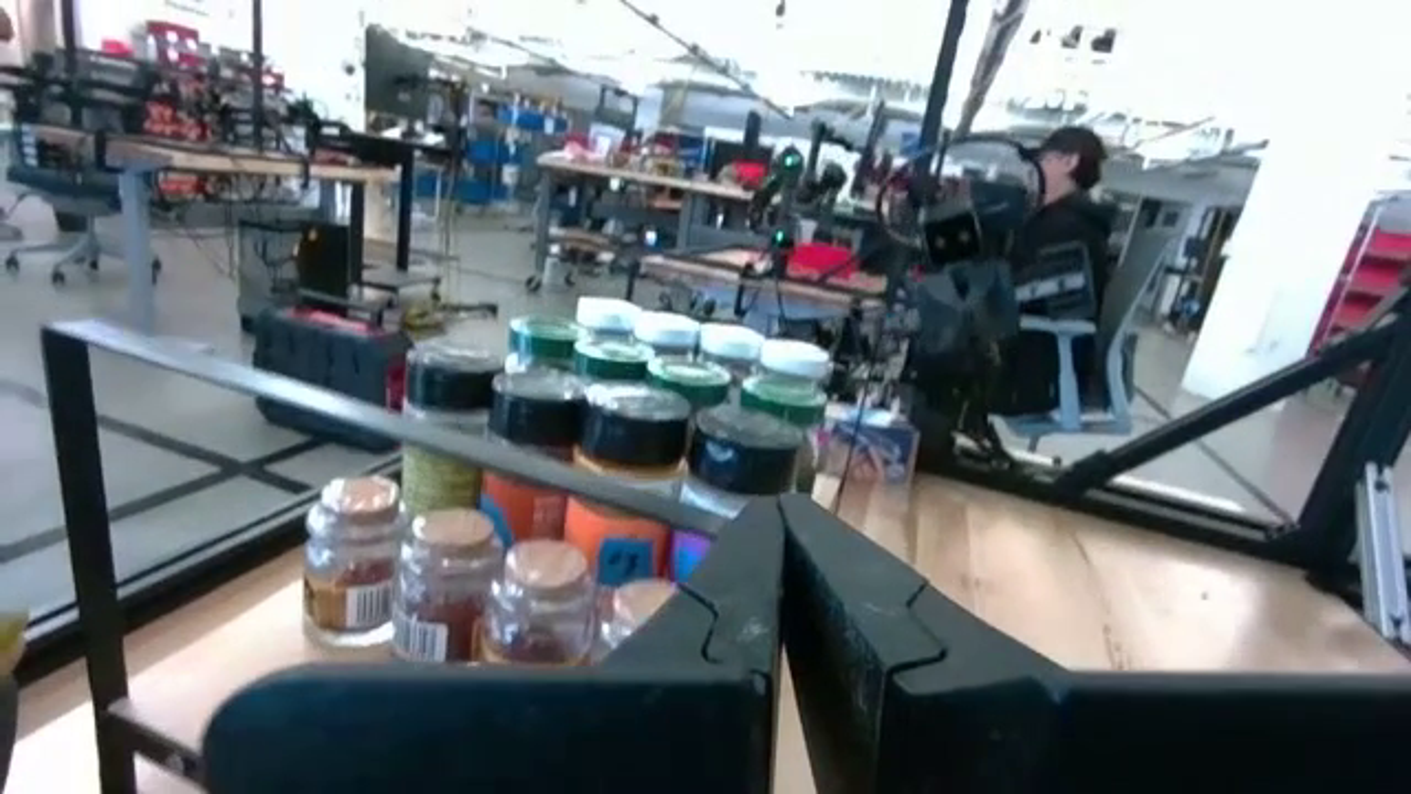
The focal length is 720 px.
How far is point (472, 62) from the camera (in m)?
4.377
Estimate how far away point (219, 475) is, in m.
2.086
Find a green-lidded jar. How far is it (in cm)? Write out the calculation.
Position in the image: (697, 378)
Edges: (649, 378), (728, 389)
Size in the image = √((728 − 649)² + (389 − 378)²) = 80 px
Actual size ≈ 4.0 cm
Depth = focal length × actual size / size in the image = 720 × 4.0 / 80 = 36.0 cm
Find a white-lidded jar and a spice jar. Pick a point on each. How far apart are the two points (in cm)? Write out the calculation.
White-lidded jar: at (669, 329), depth ≈ 47.0 cm
Spice jar: at (356, 521), depth ≈ 27.0 cm
Offset across the image ≈ 14.3 cm
Depth offset = 47.0 − 27.0 = 20.0 cm
Total distance = √(offset across the image² + depth offset²) = √(14.3² + 20.0²) = 24.6 cm
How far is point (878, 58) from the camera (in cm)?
400.5
